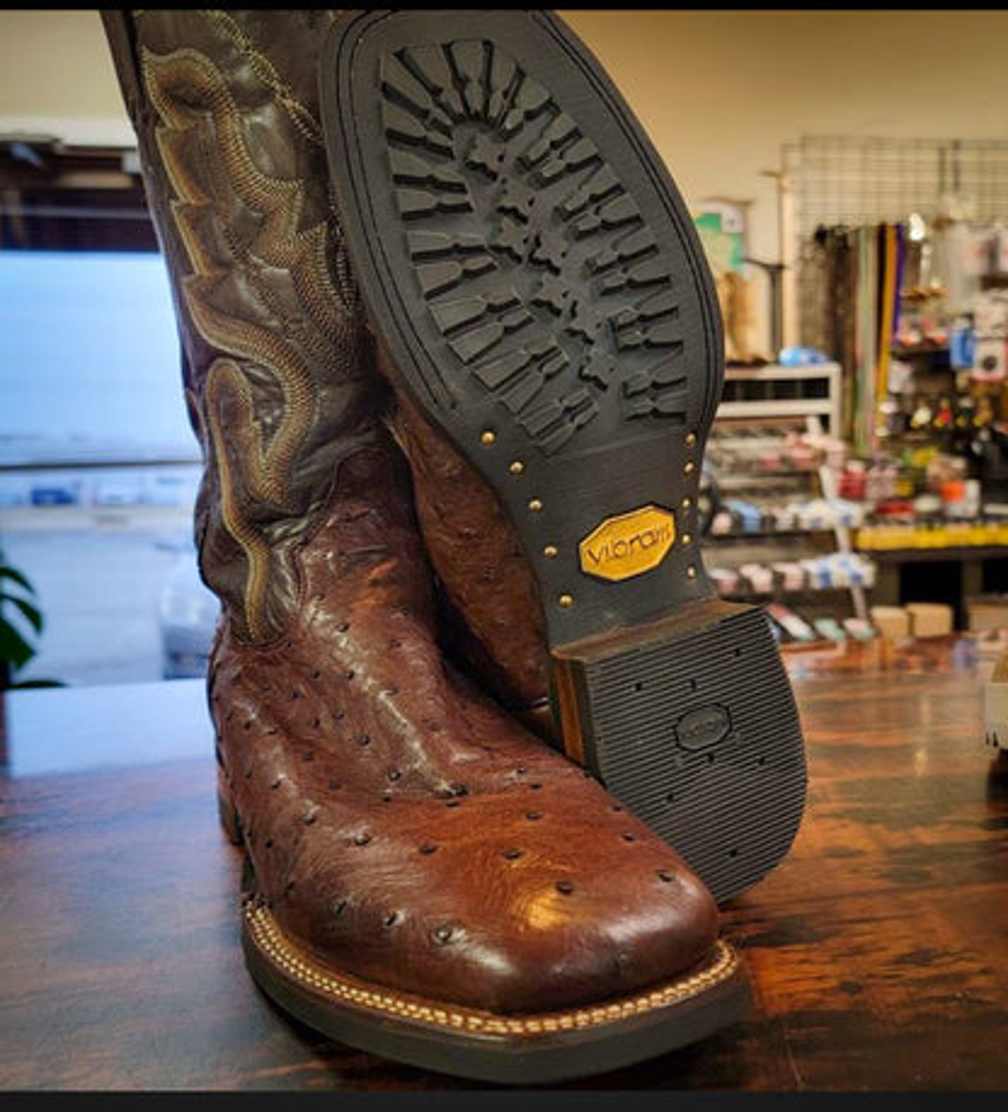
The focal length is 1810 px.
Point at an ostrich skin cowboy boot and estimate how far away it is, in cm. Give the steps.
Position in the image: (345, 643)
Edges: (149, 10), (534, 1079)
Span in pixels = √((534 − 149)² + (1079 − 10)²) = 1136 px
Physical span ≈ 31.2 cm
Distance from the camera = focal length × physical span / span in pixels = 1810 × 31.2 / 1136 = 49.7 cm
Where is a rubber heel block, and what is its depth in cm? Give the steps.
Position in the image: (694, 735)
Edges: (626, 631), (776, 863)
Span in pixels = √((776 − 626)² + (863 − 631)²) = 276 px
Physical span ≈ 7.3 cm
Distance from the camera = focal length × physical span / span in pixels = 1810 × 7.3 / 276 = 47.9 cm
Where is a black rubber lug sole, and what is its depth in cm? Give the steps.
Position in the image: (568, 388)
Edges: (430, 18), (749, 883)
Span in pixels = √((749 − 430)² + (883 − 18)²) = 922 px
Physical span ≈ 24.4 cm
Distance from the camera = focal length × physical span / span in pixels = 1810 × 24.4 / 922 = 47.9 cm
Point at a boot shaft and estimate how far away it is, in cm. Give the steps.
Position in the image: (253, 282)
Edges: (219, 10), (282, 626)
Span in pixels = √((282 − 219)² + (626 − 10)²) = 619 px
Physical span ≈ 18.1 cm
Distance from the camera = focal length × physical span / span in pixels = 1810 × 18.1 / 619 = 52.9 cm
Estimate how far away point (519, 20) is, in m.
0.487
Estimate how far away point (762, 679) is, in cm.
48.9
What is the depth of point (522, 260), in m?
0.479
